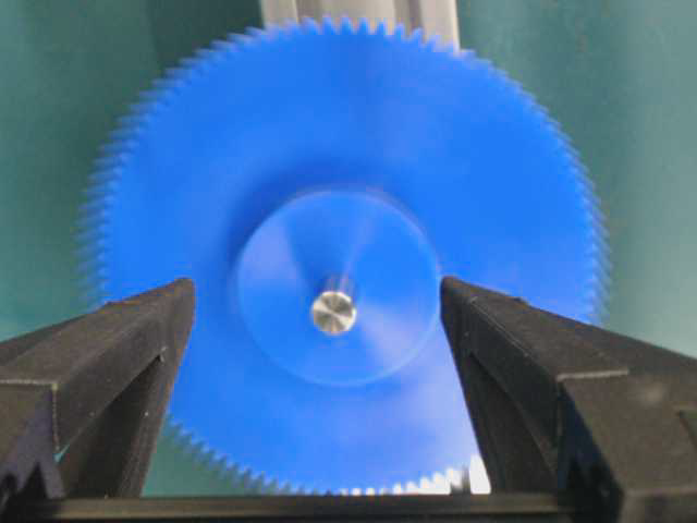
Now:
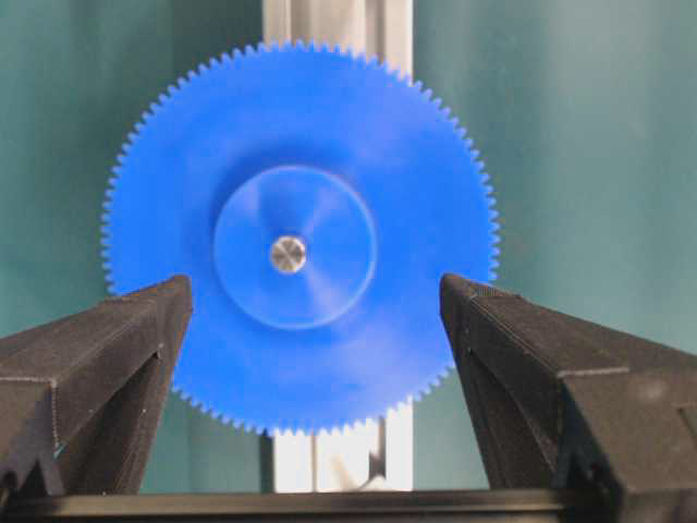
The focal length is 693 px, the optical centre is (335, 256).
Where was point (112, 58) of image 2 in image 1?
[78, 53]
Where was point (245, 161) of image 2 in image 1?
[262, 188]
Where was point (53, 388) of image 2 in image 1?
on the gripper
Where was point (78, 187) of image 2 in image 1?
[66, 216]
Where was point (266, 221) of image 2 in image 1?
[300, 266]
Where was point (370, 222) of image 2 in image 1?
[432, 250]
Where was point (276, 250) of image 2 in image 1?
[318, 311]
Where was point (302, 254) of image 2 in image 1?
[349, 306]
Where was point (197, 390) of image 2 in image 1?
[241, 460]
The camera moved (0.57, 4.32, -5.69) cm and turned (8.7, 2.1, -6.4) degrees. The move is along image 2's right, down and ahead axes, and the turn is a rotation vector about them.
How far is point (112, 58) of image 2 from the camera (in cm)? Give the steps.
In image 1: (78, 53)
Lens distortion: small
With the camera's turn undone = (78, 53) rotated by (-8.7, -2.1, 6.4) degrees = (76, 133)
Shift in y = 133 - 58 = 75 px
Pixels from centre = 133 - 256 = -123 px
Depth = (focal length × move down - pixels from centre × move ahead) / shift = (693 × 4.32 - (-123) × (-5.69)) / 75 = (2993.76 - 699.87) / 75 = 2293.89 / 75 = 30.6 cm
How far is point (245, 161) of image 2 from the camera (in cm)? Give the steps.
In image 1: (262, 188)
Lens distortion: small
With the camera's turn undone = (262, 188) rotated by (-8.7, -2.1, 6.4) degrees = (239, 284)
Shift in y = 284 - 161 = 123 px
Pixels from centre = 284 - 256 = 28 px
Depth = (focal length × move down - pixels from centre × move ahead) / shift = (693 × 4.32 - 28 × (-5.69)) / 123 = (2993.76 - (-159.32)) / 123 = 3153.08 / 123 = 25.6 cm
